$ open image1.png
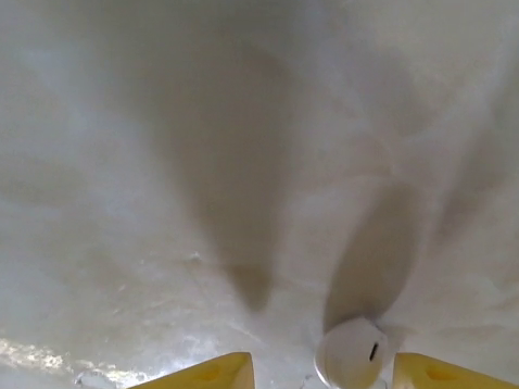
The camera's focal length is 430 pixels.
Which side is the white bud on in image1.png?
right
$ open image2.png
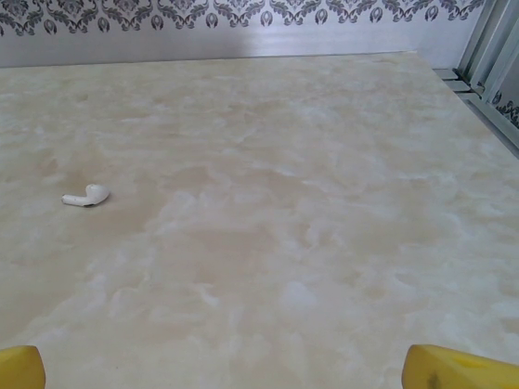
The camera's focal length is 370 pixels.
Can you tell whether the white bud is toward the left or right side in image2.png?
left
